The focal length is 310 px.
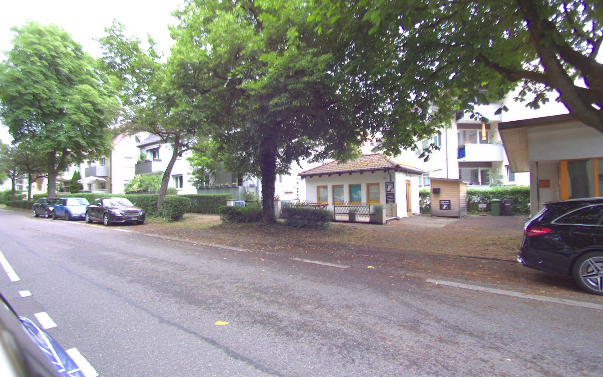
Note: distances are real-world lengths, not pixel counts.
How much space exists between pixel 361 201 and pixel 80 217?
17086 millimetres

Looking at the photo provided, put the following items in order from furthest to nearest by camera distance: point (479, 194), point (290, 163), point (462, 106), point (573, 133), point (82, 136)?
1. point (82, 136)
2. point (479, 194)
3. point (290, 163)
4. point (573, 133)
5. point (462, 106)

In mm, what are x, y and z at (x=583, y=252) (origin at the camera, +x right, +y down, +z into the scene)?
(4295, 939, 4691)

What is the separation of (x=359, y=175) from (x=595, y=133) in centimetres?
1021

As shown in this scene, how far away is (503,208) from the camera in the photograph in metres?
18.5

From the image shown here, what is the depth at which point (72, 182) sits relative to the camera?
43.1m

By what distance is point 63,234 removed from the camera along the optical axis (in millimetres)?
12569

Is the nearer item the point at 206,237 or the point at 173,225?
the point at 206,237

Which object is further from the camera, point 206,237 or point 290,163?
point 290,163

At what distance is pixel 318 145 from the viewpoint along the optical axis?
1697 centimetres

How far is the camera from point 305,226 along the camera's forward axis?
1176 centimetres

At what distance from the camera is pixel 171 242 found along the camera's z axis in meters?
9.92

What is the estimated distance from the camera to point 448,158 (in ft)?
73.2

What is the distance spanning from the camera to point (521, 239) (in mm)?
8651

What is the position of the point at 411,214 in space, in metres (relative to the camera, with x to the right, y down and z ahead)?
(7.01, 1.60, 19.09)

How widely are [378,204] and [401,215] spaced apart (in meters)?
1.41

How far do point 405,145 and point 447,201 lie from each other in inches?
269

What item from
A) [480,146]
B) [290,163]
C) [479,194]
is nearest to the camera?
[290,163]

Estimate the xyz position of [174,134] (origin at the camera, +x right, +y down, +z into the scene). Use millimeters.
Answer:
(-6852, -2853, 17503)

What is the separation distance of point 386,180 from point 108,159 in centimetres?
3605

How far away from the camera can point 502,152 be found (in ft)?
70.4

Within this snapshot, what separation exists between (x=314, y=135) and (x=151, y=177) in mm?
20648

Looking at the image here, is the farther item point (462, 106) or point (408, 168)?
point (408, 168)
